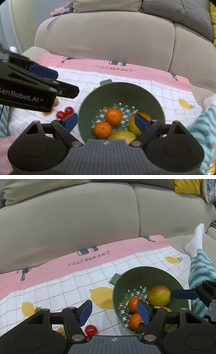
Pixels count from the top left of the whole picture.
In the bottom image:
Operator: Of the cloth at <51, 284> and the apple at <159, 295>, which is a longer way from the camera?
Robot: cloth
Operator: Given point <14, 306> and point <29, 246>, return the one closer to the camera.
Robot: point <14, 306>
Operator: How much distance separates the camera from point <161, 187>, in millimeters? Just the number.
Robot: 539
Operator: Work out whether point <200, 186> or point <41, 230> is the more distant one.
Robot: point <200, 186>
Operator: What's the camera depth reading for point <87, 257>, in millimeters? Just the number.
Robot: 464
